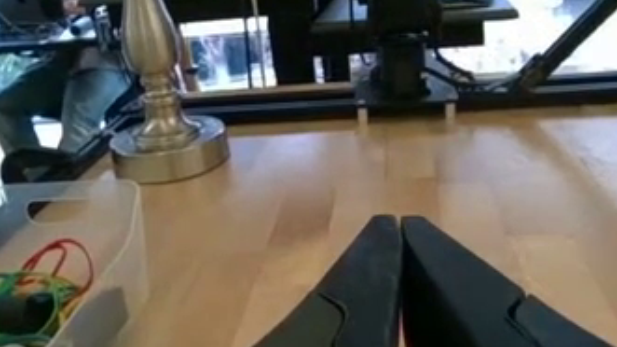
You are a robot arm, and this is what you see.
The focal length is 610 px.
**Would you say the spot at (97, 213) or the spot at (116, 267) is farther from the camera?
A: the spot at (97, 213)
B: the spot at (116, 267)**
A

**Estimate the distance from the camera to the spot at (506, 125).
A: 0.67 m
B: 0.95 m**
A

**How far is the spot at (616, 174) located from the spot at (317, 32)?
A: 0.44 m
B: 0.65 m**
B

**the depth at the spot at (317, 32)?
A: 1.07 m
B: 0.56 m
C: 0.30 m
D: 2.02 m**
A

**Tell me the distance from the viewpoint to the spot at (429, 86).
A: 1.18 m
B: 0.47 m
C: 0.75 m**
C

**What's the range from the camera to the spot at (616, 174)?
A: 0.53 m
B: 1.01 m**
A

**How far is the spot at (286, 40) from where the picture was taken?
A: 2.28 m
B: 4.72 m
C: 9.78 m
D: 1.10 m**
D

